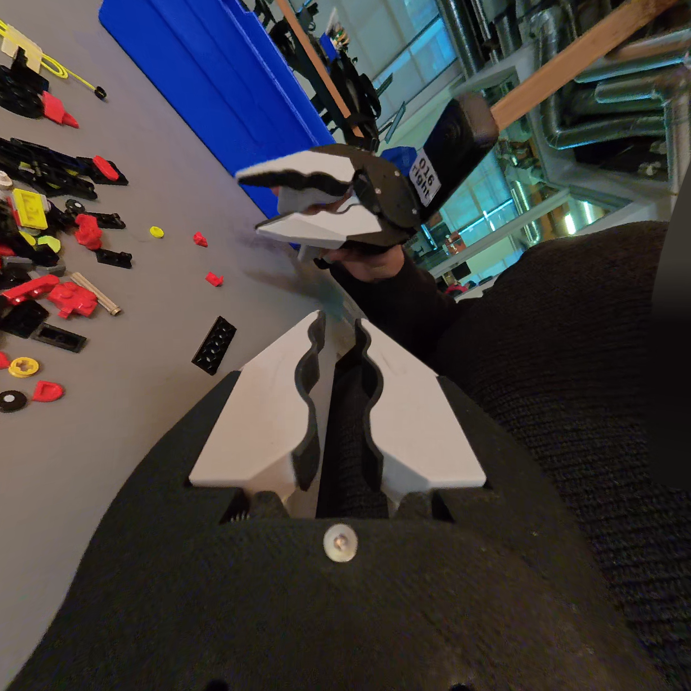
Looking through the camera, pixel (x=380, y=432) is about 0.075 meters away.
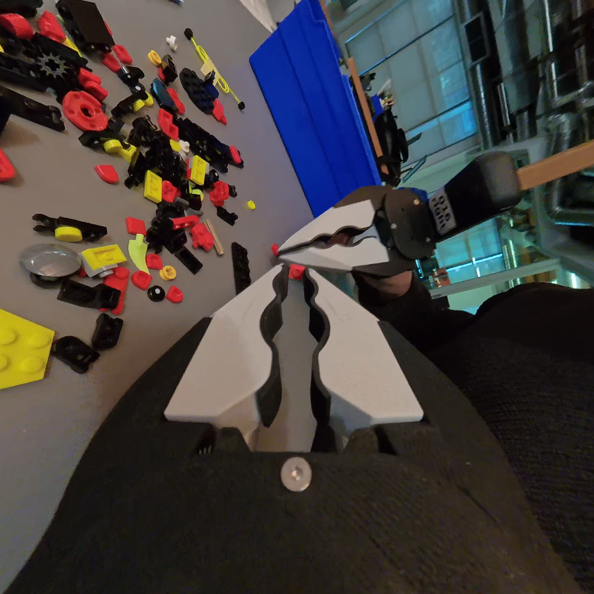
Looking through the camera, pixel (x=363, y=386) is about 0.072 meters away.
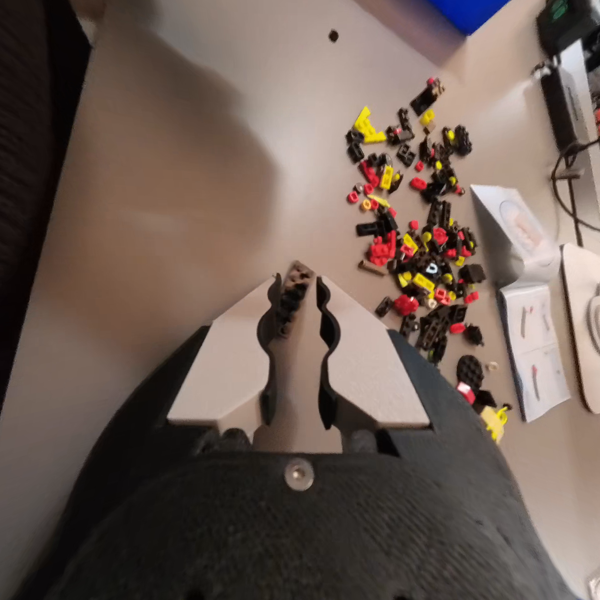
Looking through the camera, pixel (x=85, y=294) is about 0.115 meters away.
